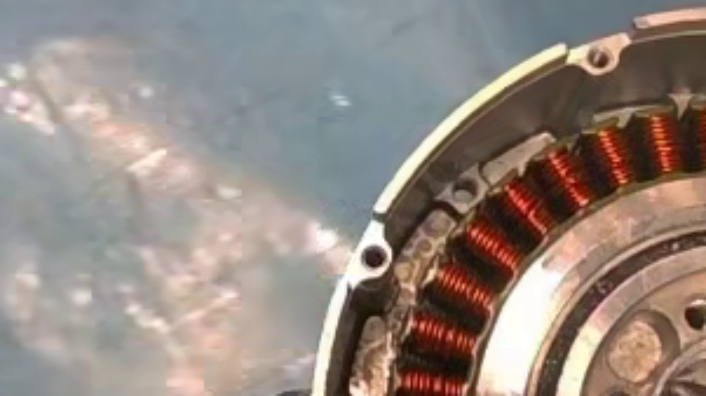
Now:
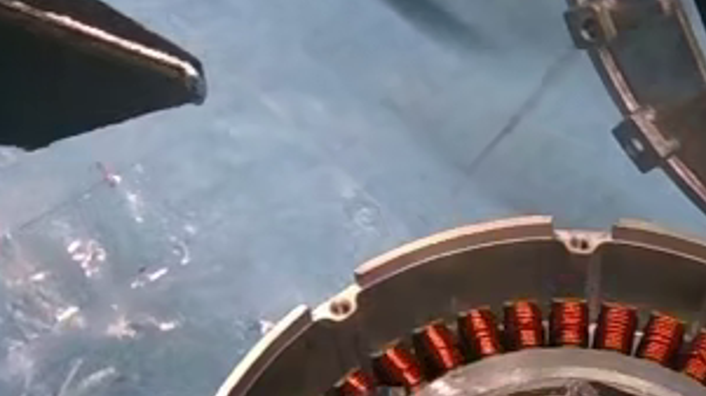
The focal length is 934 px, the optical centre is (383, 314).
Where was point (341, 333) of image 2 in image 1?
moved
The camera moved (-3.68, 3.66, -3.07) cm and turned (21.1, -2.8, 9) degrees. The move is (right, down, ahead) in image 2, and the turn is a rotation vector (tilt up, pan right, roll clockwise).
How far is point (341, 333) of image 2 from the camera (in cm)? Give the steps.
Match in image 1: it moved, so can't triangulate
Depth ≈ 12.8 cm
